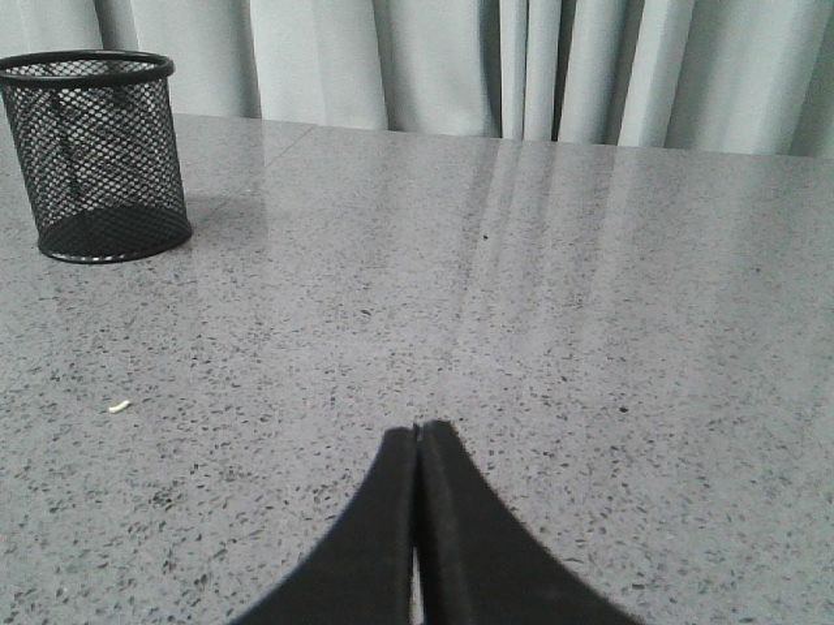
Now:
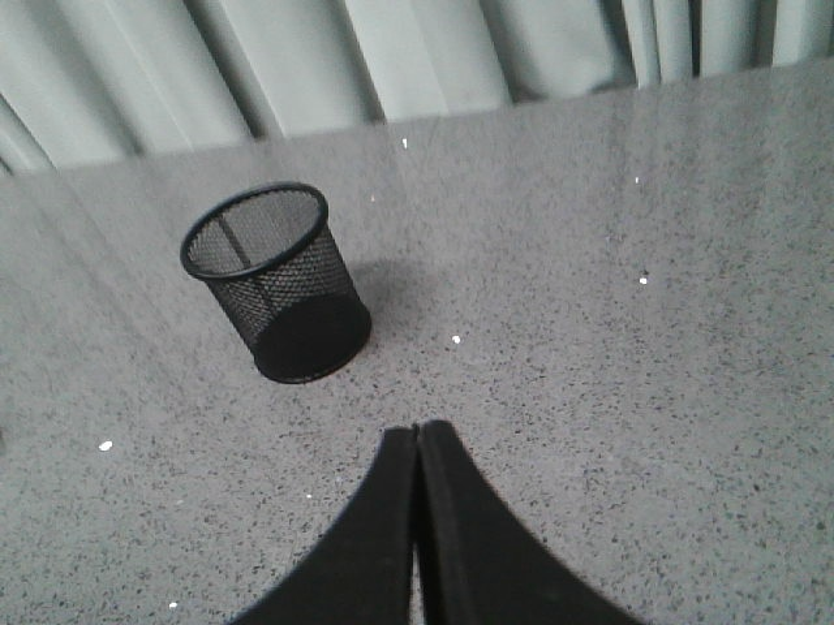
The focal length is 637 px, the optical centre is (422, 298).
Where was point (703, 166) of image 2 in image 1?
[549, 186]
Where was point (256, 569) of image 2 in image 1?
out of view
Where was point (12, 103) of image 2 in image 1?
out of view
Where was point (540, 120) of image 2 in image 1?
[411, 142]
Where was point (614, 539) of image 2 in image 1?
[409, 405]
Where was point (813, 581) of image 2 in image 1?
[610, 450]
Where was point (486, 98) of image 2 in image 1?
[365, 120]
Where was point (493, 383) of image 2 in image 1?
[312, 287]
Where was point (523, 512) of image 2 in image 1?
[313, 379]
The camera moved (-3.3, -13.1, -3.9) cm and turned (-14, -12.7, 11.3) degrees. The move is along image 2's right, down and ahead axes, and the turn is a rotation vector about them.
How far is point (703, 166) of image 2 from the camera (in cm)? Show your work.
Same point in image 1: (549, 186)
Lens distortion: small
Without the rotation = (549, 186) rotated by (14, 12.7, -11.3) degrees = (677, -43)
Parallax in y = -43 − 166 = -209 px
Pixels from centre = -43 − 298 = -341 px
Depth = (focal length × move down − pixels from centre × move ahead) / parallax = (637 × (-13.1) − (-341) × (-3.9)) / (-209) = (-8344.7 − 1329.9) / (-209) = -9674.6 / (-209) = 46.3 cm
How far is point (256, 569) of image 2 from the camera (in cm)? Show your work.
Same point in image 1: out of view, so can't triangulate
Depth by eye ≈ 31.7 cm
